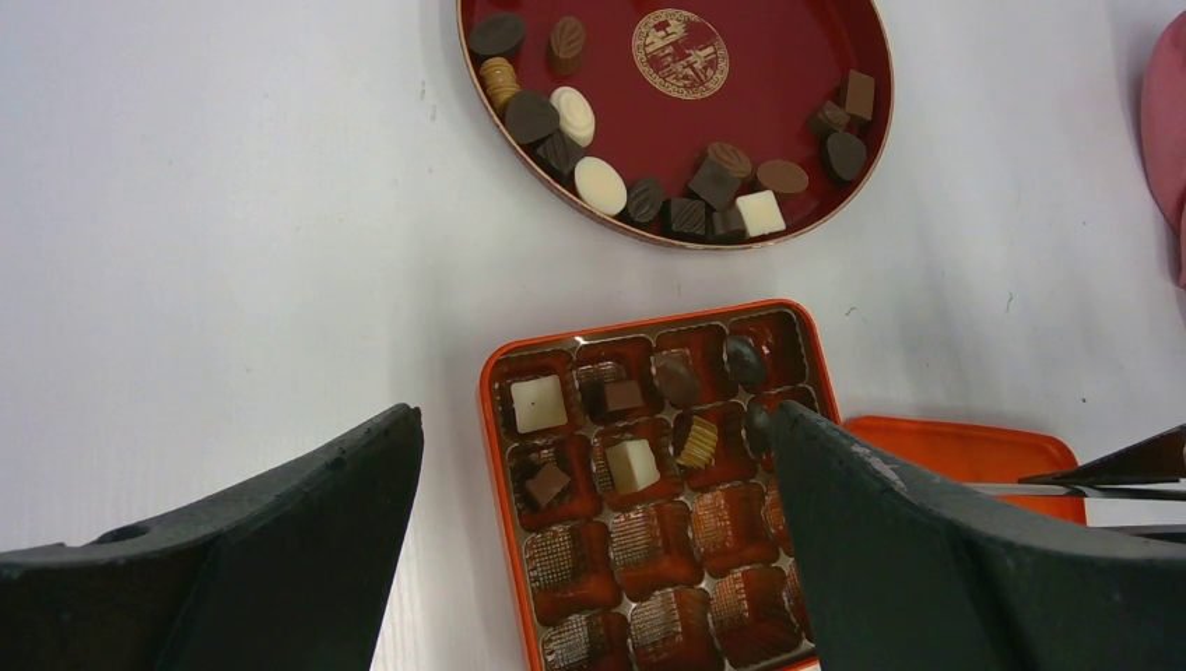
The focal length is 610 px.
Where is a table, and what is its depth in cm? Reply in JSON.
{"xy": [209, 208], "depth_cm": 32.3}
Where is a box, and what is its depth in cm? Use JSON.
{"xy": [652, 544], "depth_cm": 32.6}
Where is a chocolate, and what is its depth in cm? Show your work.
Position in the image: (602, 185)
Opposite edges: (577, 163), (623, 209)
Apparent size = sqrt((623 - 577)^2 + (209 - 163)^2) = 65 px
Physical size ≈ 3.8 cm
Depth = focal length * physical size / apparent size = 610 * 3.8 / 65 = 35.7 cm
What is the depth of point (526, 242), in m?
0.362
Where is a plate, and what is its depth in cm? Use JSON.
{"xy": [803, 69], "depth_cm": 43.5}
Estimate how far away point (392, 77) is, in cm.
36.4
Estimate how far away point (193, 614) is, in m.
0.065
